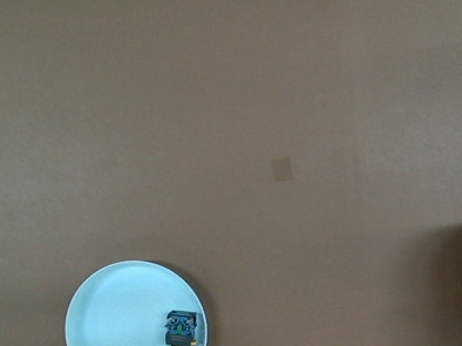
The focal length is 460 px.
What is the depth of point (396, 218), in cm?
58.4
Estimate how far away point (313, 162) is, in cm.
58.3
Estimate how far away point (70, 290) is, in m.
0.600
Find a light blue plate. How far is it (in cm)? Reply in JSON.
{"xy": [117, 311], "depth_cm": 59.8}
